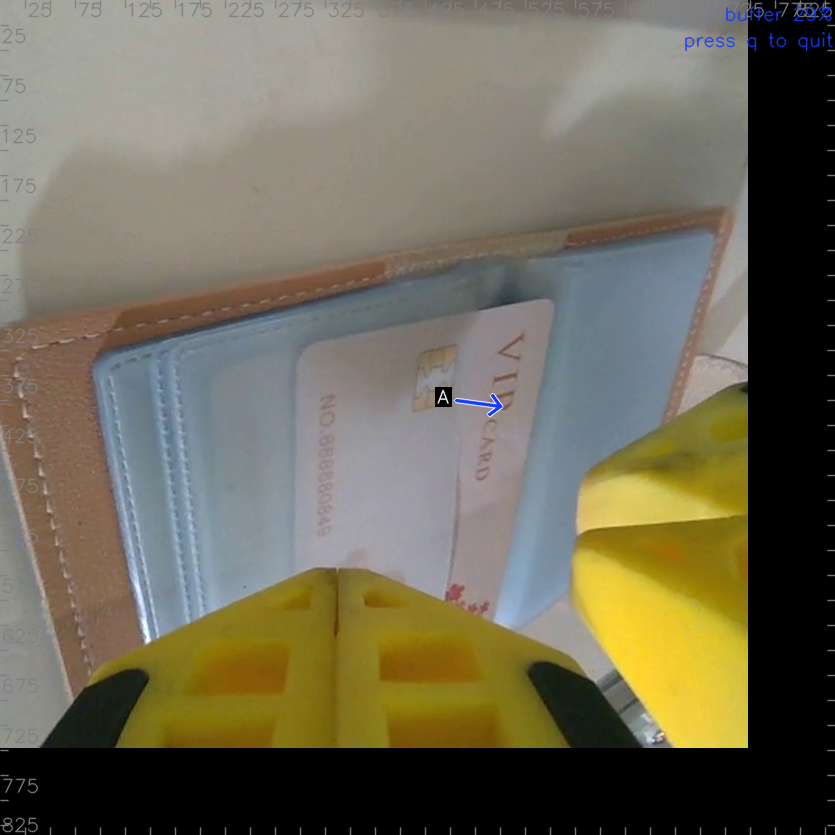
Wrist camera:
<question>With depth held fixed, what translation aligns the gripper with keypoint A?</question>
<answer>3.1 centimetres to the right, 1.5 centimetres up</answer>
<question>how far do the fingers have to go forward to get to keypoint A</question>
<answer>3.4 centimetres</answer>
